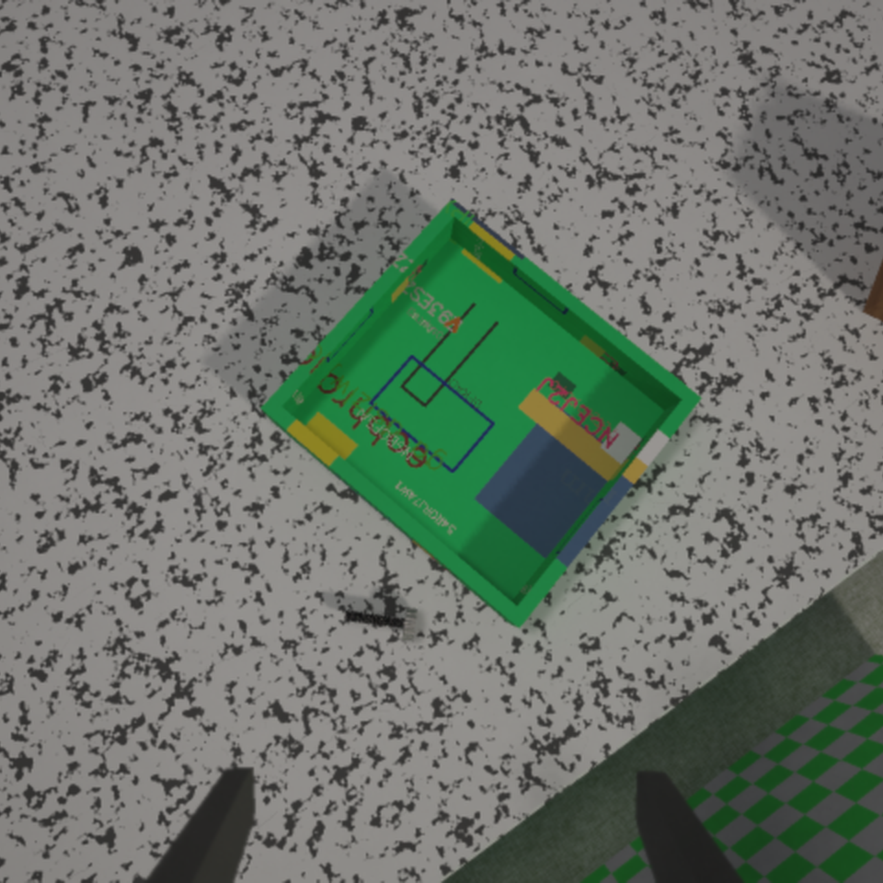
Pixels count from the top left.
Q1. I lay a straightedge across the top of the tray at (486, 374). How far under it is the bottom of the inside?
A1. 23 mm.

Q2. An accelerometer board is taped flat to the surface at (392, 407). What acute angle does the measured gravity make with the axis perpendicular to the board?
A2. 0°.

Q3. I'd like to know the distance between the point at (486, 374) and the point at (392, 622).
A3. 122 mm.

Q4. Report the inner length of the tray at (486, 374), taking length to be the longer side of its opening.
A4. 132 mm.

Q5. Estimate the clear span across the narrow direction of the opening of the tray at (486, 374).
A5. 117 mm.

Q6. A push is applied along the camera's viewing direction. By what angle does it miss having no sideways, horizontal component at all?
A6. 10°.

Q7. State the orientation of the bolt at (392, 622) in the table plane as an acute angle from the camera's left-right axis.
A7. 8°.

